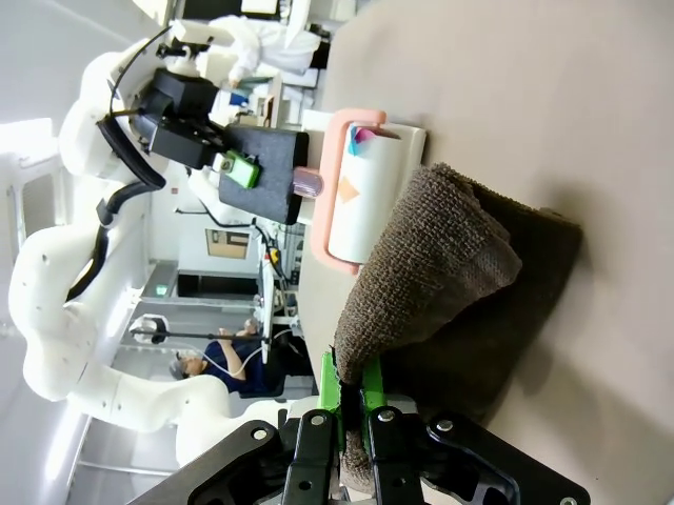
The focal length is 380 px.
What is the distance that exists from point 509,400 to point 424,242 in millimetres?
117

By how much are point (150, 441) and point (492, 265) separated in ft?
12.495

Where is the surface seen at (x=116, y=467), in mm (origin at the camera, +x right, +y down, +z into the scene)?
(-1899, 1785, 2592)

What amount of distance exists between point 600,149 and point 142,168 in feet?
1.408

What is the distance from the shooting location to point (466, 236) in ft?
0.425

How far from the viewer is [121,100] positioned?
354mm

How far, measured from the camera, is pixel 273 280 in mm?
2227

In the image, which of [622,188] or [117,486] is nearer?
[622,188]

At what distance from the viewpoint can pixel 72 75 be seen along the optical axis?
238.5cm

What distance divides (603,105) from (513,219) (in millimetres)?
68

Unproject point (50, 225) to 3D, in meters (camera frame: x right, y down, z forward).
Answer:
(-2.232, -0.272, 2.405)

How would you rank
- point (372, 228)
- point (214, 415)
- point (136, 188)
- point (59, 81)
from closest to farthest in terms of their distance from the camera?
point (372, 228)
point (136, 188)
point (214, 415)
point (59, 81)

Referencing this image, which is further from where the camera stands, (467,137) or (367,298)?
(467,137)

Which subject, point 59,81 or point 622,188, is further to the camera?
point 59,81

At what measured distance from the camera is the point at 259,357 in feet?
7.862

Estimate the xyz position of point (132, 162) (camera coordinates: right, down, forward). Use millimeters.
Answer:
(-228, -109, 379)

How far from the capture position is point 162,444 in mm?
3062

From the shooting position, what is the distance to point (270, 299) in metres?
2.267

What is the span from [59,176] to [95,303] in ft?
4.745

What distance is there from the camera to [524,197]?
0.185 meters

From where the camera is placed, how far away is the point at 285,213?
1.118 ft

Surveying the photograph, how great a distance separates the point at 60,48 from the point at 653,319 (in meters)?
3.422

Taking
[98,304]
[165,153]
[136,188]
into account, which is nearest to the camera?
[165,153]
